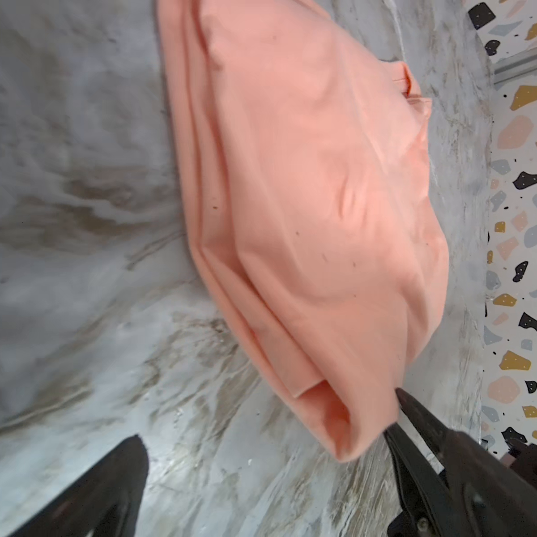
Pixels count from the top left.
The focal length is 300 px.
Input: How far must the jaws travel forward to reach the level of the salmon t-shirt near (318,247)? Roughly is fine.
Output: 9 centimetres
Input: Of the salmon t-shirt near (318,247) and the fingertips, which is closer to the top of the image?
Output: the salmon t-shirt near (318,247)
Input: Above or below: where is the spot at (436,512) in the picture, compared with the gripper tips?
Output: below
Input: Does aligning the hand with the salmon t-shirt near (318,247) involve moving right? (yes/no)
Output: yes
